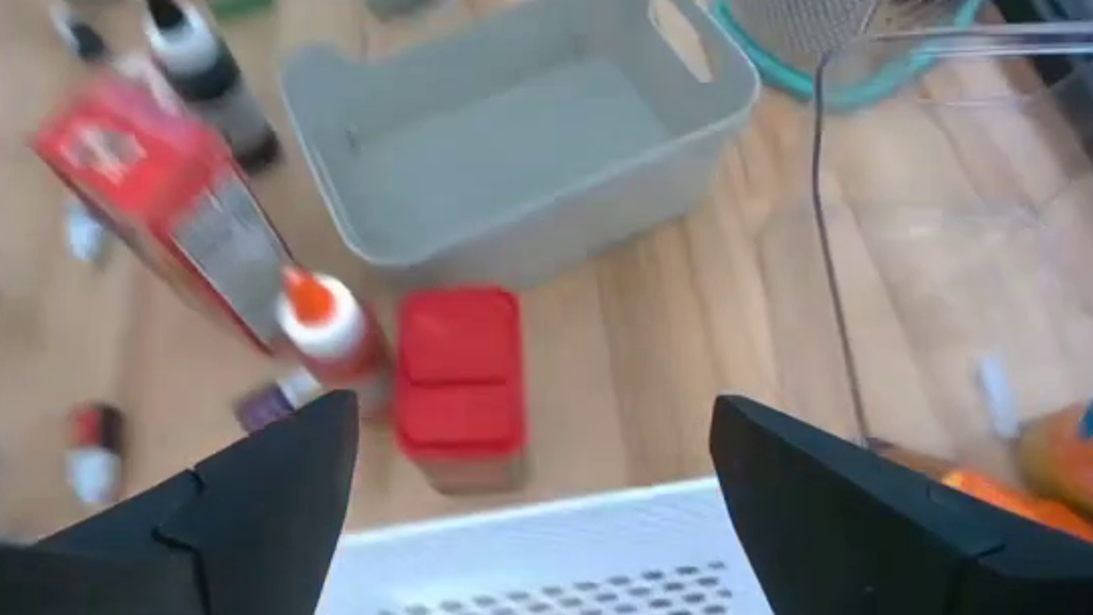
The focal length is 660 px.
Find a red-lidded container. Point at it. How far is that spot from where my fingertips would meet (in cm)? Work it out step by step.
Where the fingertips would meet: pixel (548, 415), depth ~ 10.9 cm
Red-lidded container: pixel (460, 394), depth ~ 23.3 cm
Forward = object depth - fingertip depth = 23.3 - 10.9 = 12.4 cm
Right of the fingertips ~ -1.9 cm
Down from the fingertips ~ 1.3 cm
Straight-line distance = sqrt(forward**2 + right**2 + down**2) = sqrt(12.4**2 + (-1.9)**2 + 1.3**2) = 12.6 cm
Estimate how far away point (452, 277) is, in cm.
28.8
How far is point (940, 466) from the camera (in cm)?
27.5
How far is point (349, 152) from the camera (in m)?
0.379
